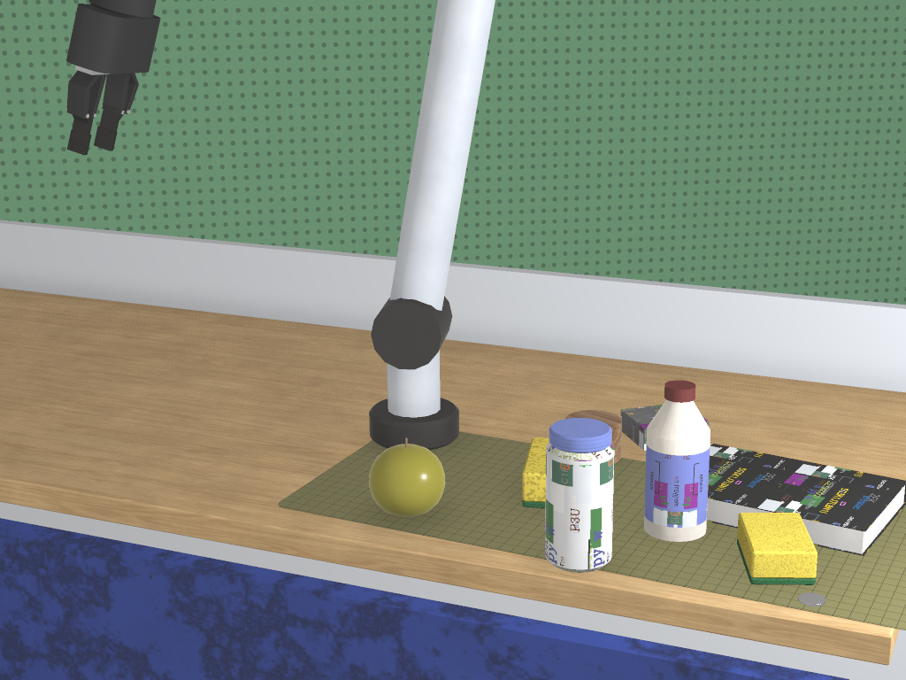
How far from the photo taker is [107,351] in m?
2.08

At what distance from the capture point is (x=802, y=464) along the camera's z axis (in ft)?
5.18

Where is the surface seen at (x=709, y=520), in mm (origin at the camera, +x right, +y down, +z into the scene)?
(260, 183, 1504)

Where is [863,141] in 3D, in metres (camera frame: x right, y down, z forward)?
(1.136, -0.549, 4.090)

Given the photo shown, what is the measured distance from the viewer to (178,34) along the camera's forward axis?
12.204 feet

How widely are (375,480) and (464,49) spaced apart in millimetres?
468

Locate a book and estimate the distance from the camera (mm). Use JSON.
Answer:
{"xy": [806, 491], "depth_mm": 1508}

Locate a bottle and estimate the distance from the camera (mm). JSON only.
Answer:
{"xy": [677, 467], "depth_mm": 1436}

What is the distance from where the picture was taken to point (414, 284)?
166.1cm

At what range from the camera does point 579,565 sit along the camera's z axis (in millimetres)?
1385

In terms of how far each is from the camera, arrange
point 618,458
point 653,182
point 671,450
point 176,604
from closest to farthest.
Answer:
1. point 176,604
2. point 671,450
3. point 618,458
4. point 653,182

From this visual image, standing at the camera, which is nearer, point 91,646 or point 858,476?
point 91,646

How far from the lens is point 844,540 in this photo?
56.31 inches

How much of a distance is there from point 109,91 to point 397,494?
23.71 inches

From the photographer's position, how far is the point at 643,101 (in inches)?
155.86

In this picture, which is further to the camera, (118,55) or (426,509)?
(118,55)

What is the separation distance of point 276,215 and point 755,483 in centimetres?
253.1

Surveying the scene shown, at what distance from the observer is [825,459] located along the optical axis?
166.6cm

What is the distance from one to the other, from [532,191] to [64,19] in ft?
4.20
